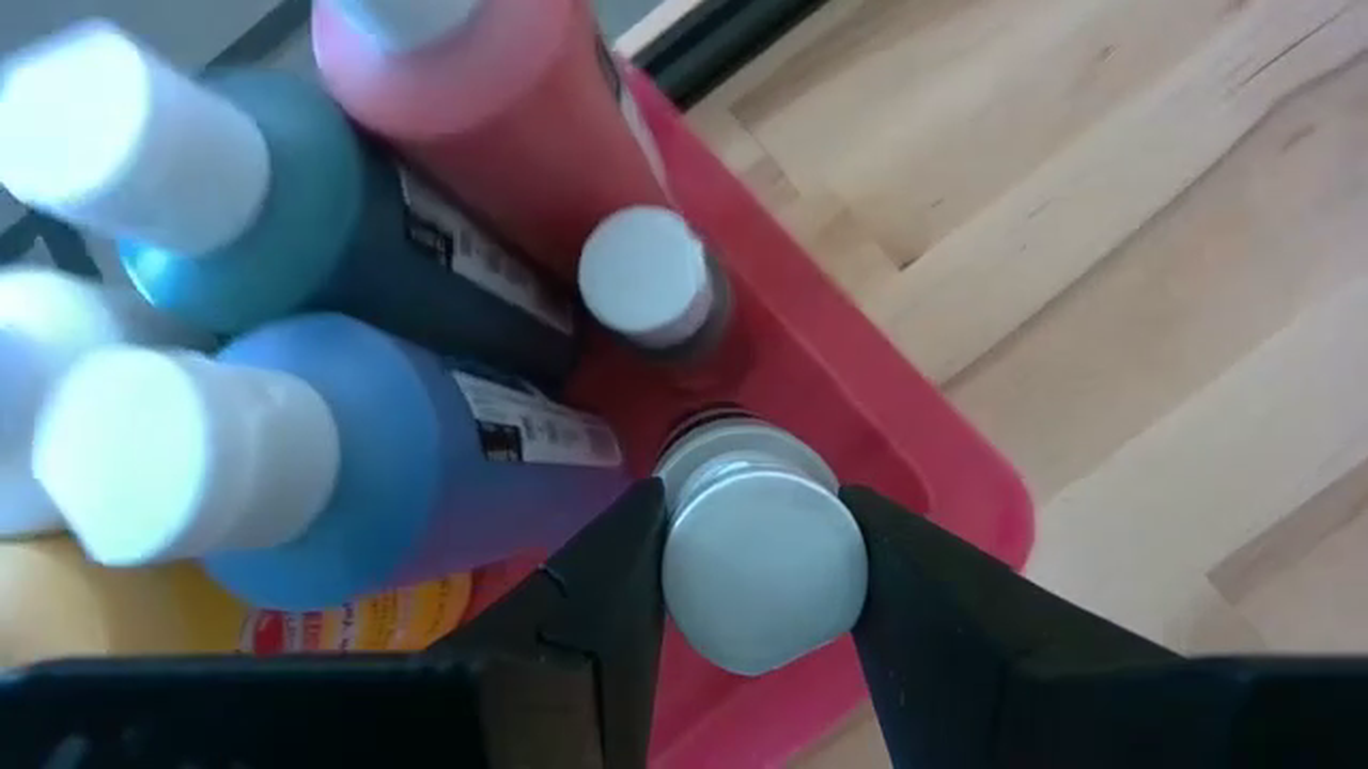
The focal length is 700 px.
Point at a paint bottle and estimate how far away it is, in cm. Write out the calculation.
Position in the image: (268, 221)
Edges: (258, 323), (323, 93)
Span in the image = √((323 - 258)² + (323 - 93)²) = 239 px
Real span ≈ 4.2 cm
Depth = focal length × real span / span in the image = 700 × 4.2 / 239 = 12.3 cm
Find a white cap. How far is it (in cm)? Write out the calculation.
Position in the image: (135, 157)
Edges: (87, 226), (167, 65)
Span in the image = √((167 - 87)² + (226 - 65)²) = 180 px
Real span ≈ 2.6 cm
Depth = focal length × real span / span in the image = 700 × 2.6 / 180 = 10.1 cm
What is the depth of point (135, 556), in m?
0.086
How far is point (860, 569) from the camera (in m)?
0.089
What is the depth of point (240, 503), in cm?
9.4
